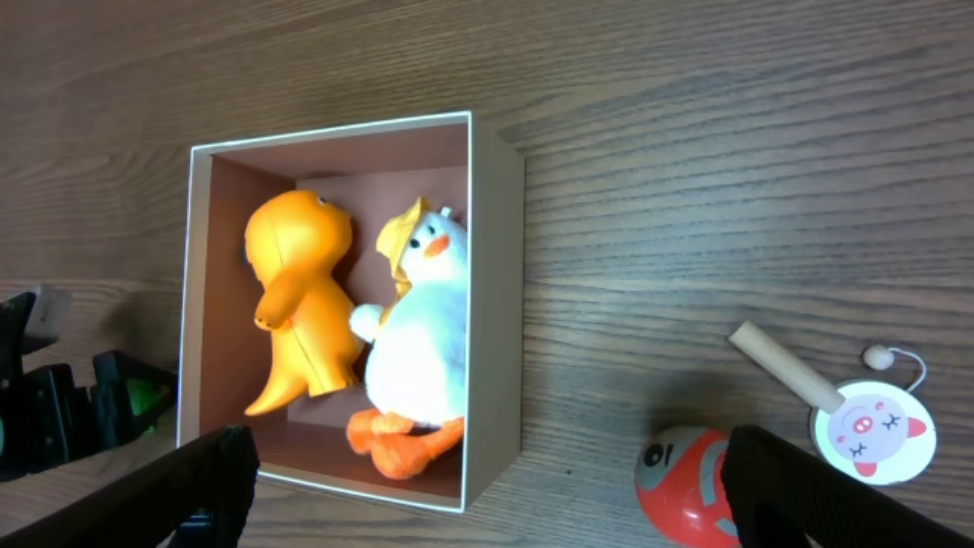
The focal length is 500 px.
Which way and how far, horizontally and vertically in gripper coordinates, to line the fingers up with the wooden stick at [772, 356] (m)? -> 0.147m right / 0.073m down.
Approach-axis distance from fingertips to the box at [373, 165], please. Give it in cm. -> 26.5cm.
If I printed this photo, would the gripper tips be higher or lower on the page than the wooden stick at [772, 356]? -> Lower.
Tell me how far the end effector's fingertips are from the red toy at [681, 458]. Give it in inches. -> 6.8in.
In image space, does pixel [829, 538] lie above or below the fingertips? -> Below.
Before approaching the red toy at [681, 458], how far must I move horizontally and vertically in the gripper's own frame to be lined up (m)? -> 0.093m right / 0.105m down.
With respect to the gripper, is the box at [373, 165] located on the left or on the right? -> Left.
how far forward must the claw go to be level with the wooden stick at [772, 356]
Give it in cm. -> 14.0cm.
